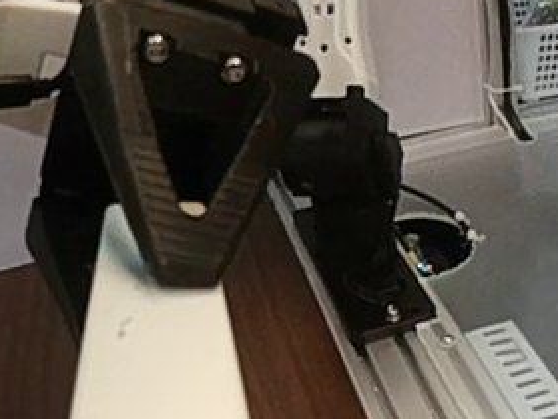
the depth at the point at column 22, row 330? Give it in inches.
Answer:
About 22.2 in
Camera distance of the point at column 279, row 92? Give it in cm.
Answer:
About 17.2 cm
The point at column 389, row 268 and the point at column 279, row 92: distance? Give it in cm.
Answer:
About 38.0 cm
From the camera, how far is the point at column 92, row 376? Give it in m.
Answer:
About 0.105 m
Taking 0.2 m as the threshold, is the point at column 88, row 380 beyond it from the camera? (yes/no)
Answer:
No
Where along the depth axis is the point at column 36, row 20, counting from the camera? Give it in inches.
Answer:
About 7.7 in
